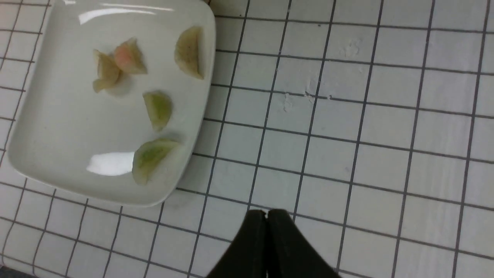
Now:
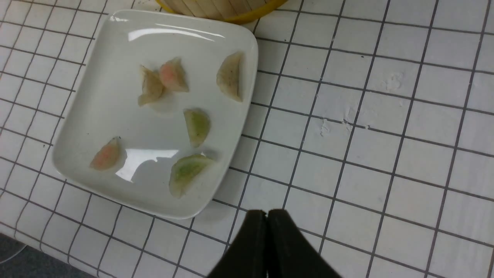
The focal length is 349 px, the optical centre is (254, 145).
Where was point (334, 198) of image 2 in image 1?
[302, 173]
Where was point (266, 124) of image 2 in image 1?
[228, 105]
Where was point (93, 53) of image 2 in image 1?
[42, 46]
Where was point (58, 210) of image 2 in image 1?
[20, 214]
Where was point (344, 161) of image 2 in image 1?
[309, 134]
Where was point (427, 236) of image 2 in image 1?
[396, 202]
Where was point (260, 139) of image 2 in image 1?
[223, 121]
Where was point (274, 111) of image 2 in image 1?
[236, 90]
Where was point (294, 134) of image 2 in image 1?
[257, 112]
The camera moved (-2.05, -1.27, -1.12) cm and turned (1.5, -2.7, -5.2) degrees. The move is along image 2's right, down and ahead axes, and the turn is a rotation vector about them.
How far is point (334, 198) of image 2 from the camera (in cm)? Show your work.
Same point in image 1: (302, 173)
Lens distortion: small
Without the rotation = (302, 173) rotated by (-1.5, 2.7, 5.2) degrees = (316, 187)
Parallax in x = 316 − 334 = -18 px
Pixels from centre = 316 − 254 = 62 px
Depth = (focal length × move right − pixels from centre × move ahead) ÷ parallax = (349 × (-2.05) − 62 × (-1.12)) ÷ (-18) = (-715.45 − (-69.44)) ÷ (-18) = -646.01 ÷ (-18) = 35.9 cm
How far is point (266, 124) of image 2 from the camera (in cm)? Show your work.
Same point in image 1: (228, 105)
Lens distortion: small
Without the rotation = (228, 105) rotated by (-1.5, 2.7, 5.2) degrees = (248, 113)
Parallax in x = 248 − 266 = -18 px
Pixels from centre = 248 − 254 = -6 px
Depth = (focal length × move right − pixels from centre × move ahead) ÷ parallax = (349 × (-2.05) − (-6) × (-1.12)) ÷ (-18) = (-715.45 − 6.72) ÷ (-18) = -722.17 ÷ (-18) = 40.1 cm
